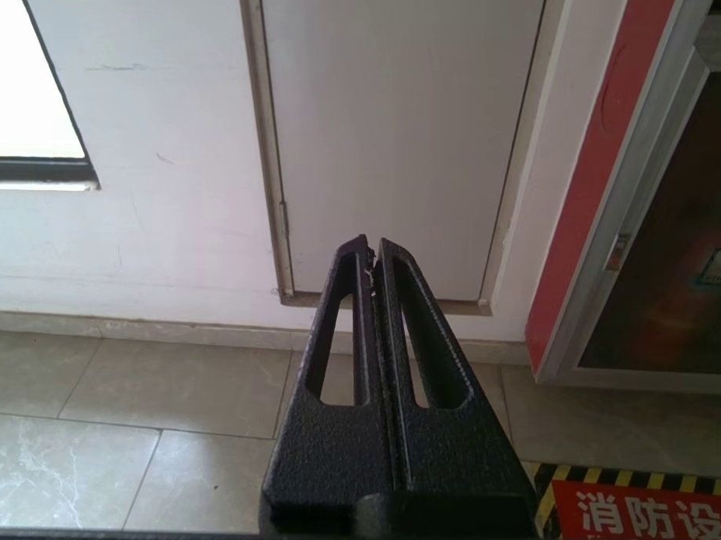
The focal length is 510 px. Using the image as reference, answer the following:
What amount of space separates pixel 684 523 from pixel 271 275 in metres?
1.093

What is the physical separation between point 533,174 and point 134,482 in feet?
3.800

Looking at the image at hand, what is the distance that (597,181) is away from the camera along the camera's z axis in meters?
0.935

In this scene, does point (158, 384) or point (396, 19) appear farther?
point (158, 384)

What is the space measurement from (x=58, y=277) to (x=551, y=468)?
54.80 inches

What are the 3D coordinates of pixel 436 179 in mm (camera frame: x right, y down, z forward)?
(166, -200, 1138)

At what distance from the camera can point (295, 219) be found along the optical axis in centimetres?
123.6

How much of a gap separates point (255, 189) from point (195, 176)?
0.138m

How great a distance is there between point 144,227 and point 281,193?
0.365 m

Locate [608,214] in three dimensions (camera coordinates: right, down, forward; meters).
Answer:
(0.431, -0.097, 0.914)

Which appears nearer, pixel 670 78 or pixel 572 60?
pixel 670 78

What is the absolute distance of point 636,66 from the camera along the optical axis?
82.0 centimetres

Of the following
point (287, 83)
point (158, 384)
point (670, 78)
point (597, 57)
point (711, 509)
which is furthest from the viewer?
point (158, 384)

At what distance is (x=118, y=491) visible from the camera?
1.175 metres

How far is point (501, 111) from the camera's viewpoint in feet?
3.375

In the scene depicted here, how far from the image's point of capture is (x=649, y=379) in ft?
3.879

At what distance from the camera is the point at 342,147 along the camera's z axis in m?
1.103

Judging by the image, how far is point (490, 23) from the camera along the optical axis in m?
0.925

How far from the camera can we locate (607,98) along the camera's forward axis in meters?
0.918

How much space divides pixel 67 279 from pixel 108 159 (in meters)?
0.470

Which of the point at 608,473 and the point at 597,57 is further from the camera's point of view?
the point at 608,473

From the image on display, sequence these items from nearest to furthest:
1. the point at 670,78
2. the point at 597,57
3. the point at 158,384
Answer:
the point at 670,78 < the point at 597,57 < the point at 158,384

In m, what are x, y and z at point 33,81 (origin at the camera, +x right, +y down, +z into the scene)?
(-0.726, -0.421, 1.087)
